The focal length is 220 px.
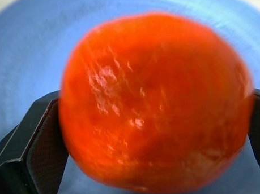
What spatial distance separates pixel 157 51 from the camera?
67mm

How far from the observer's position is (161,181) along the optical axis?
2.61 inches

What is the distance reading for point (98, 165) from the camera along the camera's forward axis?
6.6 cm

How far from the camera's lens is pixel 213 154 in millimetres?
67

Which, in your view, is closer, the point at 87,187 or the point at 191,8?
the point at 87,187

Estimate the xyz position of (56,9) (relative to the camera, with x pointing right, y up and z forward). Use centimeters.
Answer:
(-5.7, 6.9, 16.9)

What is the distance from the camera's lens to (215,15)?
181 mm

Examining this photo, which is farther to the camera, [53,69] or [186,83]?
[53,69]

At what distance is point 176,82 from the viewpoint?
64 mm

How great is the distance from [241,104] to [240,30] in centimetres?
12.3

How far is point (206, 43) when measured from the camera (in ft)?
0.23

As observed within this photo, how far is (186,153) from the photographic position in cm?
6.4

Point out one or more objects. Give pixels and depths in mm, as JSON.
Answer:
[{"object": "fruit", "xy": [153, 102], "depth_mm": 63}, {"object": "plate", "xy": [12, 70], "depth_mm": 132}]

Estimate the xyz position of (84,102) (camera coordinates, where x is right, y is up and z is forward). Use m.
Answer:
(-0.014, -0.002, 0.066)

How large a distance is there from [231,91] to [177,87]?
1.8cm

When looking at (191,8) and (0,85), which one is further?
(191,8)

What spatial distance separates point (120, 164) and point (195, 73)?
0.110ft

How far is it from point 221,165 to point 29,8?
0.519 feet
